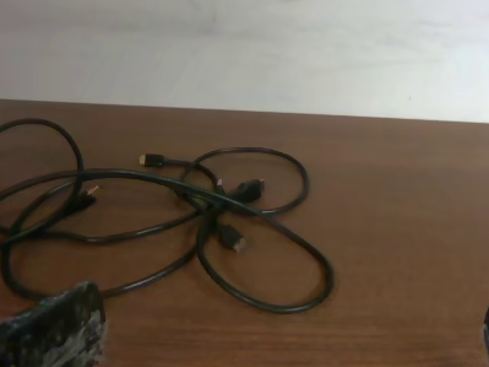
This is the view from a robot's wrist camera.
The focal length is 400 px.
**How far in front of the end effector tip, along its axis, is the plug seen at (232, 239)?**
0.221 meters

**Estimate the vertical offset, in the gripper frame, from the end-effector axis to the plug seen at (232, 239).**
down: 0.146 meters

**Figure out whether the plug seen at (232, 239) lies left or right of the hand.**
left

